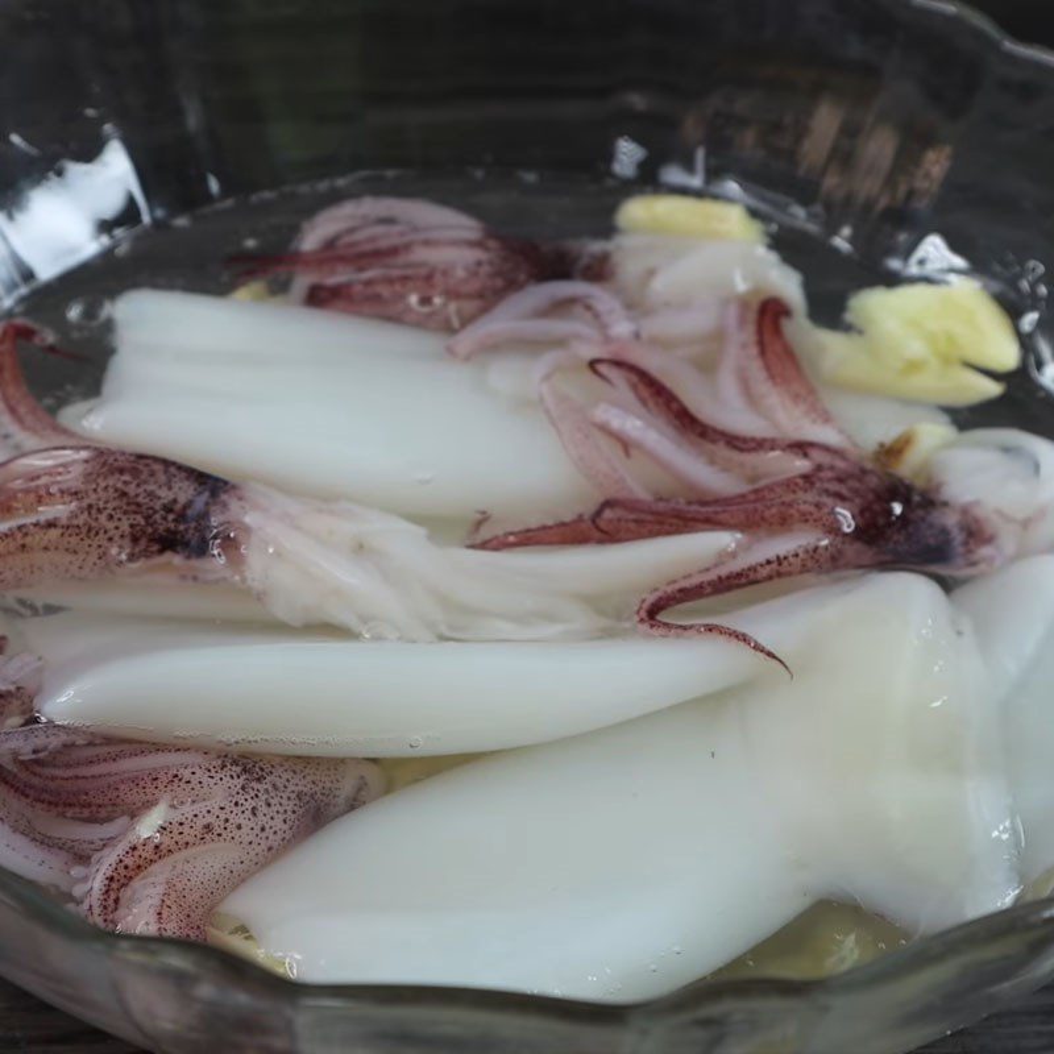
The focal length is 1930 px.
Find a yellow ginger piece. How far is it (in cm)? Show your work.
Location: (924, 344)
Edges: (821, 347), (1016, 341)
Apparent size = sqrt((1016 - 821)^2 + (347 - 341)^2) = 195 px
Real size: about 3.8 cm
Distance from the camera = focal length * real size / apparent size = 1930 * 3.8 / 195 = 37.6 cm
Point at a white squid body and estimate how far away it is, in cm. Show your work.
Location: (359, 409)
Edges: (69, 409), (938, 415)
Apparent size = sqrt((938 - 69)^2 + (415 - 409)^2) = 869 px
Real size: about 15.1 cm
Distance from the camera = focal length * real size / apparent size = 1930 * 15.1 / 869 = 33.5 cm
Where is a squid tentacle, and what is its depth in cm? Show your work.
Location: (409, 264)
Edges: (235, 258), (572, 266)
Apparent size = sqrt((572 - 235)^2 + (266 - 258)^2) = 337 px
Real size: about 6.5 cm
Distance from the camera = focal length * real size / apparent size = 1930 * 6.5 / 337 = 37.2 cm
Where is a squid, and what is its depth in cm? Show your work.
Location: (704, 813)
Edges: (269, 951), (1046, 708)
Apparent size = sqrt((1046 - 269)^2 + (951 - 708)^2) = 814 px
Real size: about 12.3 cm
Distance from the camera = focal length * real size / apparent size = 1930 * 12.3 / 814 = 29.2 cm
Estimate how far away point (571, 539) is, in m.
0.318
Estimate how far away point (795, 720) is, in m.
0.295
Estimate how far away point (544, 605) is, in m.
0.311
